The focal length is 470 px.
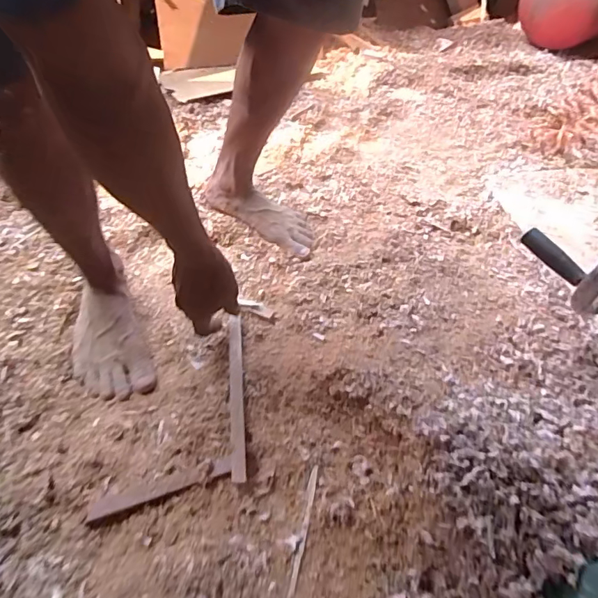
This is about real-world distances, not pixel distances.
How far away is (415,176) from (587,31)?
949mm

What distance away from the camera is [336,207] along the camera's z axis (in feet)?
2.860

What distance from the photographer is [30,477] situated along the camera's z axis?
0.537m

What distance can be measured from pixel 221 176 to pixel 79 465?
460 millimetres

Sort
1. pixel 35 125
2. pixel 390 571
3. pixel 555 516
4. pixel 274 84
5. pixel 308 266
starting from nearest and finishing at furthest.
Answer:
1. pixel 35 125
2. pixel 555 516
3. pixel 390 571
4. pixel 274 84
5. pixel 308 266

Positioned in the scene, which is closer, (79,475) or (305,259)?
(79,475)

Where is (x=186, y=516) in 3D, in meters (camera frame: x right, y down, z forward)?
(-0.123, 0.228, 0.547)

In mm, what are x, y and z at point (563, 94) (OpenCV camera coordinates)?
(693, -543, 1211)

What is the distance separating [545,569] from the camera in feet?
1.489

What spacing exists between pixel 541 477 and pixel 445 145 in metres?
0.784

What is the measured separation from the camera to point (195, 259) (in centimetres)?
49.4

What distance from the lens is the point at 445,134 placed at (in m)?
1.077

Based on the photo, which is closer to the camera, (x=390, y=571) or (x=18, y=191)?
(x=18, y=191)

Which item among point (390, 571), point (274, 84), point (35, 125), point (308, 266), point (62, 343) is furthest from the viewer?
point (308, 266)

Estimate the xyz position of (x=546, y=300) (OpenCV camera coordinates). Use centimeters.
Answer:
(37.2, -0.5, 74.1)

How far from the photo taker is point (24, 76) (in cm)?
33.3

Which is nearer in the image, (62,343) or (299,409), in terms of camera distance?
(299,409)

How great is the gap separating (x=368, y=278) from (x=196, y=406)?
0.326 m

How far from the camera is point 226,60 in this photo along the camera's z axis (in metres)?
1.117

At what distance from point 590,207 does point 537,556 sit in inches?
27.28

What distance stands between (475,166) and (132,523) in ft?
2.950

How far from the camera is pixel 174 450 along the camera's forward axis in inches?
22.70

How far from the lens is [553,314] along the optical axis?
2.357 feet
